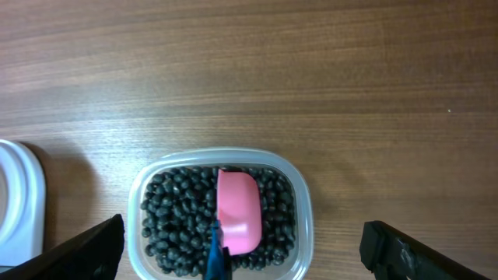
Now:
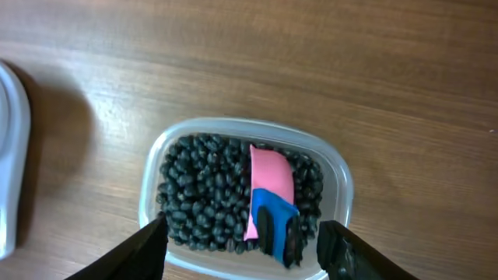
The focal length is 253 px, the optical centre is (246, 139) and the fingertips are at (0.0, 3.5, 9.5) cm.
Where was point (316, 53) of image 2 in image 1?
[268, 78]
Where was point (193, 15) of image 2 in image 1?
[162, 71]
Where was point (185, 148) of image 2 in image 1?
[159, 183]
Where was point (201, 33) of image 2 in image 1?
[170, 84]
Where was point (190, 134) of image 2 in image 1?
[163, 170]
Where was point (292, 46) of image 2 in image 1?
[247, 77]
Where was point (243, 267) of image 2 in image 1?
out of view
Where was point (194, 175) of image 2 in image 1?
[168, 206]
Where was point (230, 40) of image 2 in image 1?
[195, 84]
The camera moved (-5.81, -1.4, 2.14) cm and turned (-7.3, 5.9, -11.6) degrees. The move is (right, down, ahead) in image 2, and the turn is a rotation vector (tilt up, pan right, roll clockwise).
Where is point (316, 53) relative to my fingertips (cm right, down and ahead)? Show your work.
Match in image 1: (268, 78)
Lens distortion: small
Corrected for the turn = (268, 78) rotated by (7.3, -5.9, 11.6) degrees = (258, 47)
Parallax in x = 258 - 316 = -58 px
Pixels from centre = 258 - 246 = 12 px
Depth = (focal length * move right - pixels from centre * move ahead) / parallax = (253 * (-5.81) - 12 * 2.14) / (-58) = (-1469.93 - 25.68) / (-58) = -1495.61 / (-58) = 25.8 cm
Right of the camera = (x - centre x) * depth / focal length = (316 - 246) * 25.8 / 253 = 7.1 cm
Down from the camera = (y - centre y) * depth / focal length = (53 - 139) * 25.8 / 253 = -8.8 cm
From the fingertips = (right, down, depth) - fingertips = (7.1, -8.8, 25.8) - (0.0, 3.5, 9.5) = (7.1, -12.3, 16.3) cm
Between the fingers? no
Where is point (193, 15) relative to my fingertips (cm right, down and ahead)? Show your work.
Match in image 1: (162, 71)
Lens distortion: small
Corrected for the turn = (162, 71) rotated by (7.3, -5.9, 11.6) degrees = (148, 12)
Parallax in x = 148 - 193 = -45 px
Pixels from centre = 148 - 246 = -98 px
Depth = (focal length * move right - pixels from centre * move ahead) / parallax = (253 * (-5.81) - (-98) * 2.14) / (-45) = (-1469.93 - (-209.72)) / (-45) = -1260.21 / (-45) = 28.0 cm
Right of the camera: about -5.9 cm
Down from the camera: about -13.9 cm
From the fingertips = (right, down, depth) - fingertips = (-5.9, -13.9, 28.0) - (0.0, 3.5, 9.5) = (-5.9, -17.4, 18.5) cm
Between the fingers? no
